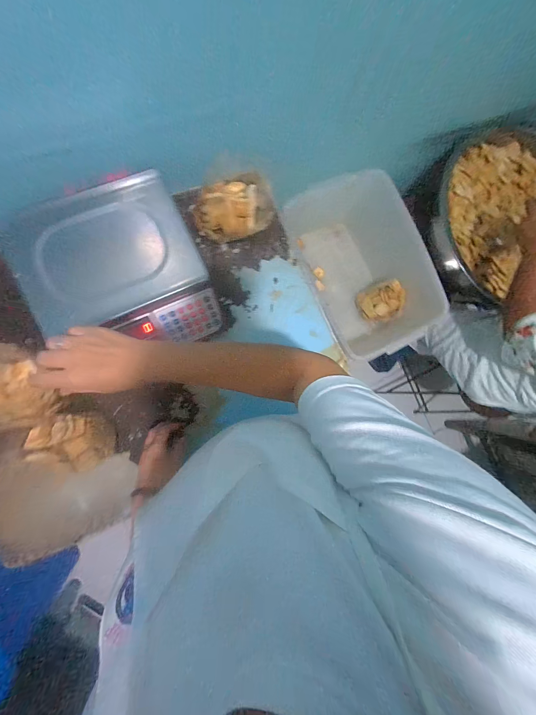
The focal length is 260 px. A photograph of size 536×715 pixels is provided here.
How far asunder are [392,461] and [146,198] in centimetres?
61.1

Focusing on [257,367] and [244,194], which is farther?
[244,194]

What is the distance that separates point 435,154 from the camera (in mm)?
847

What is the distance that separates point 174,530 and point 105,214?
0.555 m

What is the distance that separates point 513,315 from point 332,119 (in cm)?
70.8

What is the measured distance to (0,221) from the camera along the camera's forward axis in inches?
16.34

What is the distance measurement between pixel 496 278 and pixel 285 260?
734mm

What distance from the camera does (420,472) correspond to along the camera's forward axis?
0.182 metres

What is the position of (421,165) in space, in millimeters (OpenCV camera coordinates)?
(509, -635, 875)

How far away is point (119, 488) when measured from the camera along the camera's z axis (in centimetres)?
56.0

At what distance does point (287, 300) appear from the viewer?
615mm

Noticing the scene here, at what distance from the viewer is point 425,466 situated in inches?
7.28

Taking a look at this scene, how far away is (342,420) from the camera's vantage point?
24.6cm

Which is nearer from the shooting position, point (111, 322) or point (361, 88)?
point (111, 322)

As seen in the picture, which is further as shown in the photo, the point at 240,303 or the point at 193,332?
the point at 240,303

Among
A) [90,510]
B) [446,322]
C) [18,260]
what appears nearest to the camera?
[18,260]

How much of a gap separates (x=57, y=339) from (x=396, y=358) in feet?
4.663

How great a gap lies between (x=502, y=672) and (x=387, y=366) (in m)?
1.382

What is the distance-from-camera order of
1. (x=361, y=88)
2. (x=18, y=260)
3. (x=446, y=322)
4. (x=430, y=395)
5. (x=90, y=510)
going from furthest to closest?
(x=430, y=395)
(x=446, y=322)
(x=361, y=88)
(x=90, y=510)
(x=18, y=260)

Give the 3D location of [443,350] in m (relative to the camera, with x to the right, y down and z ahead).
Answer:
(0.605, -0.023, 0.911)

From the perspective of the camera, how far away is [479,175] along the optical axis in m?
0.867

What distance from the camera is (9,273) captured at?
0.449 m

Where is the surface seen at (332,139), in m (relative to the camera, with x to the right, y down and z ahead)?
(0.183, -0.620, 0.754)
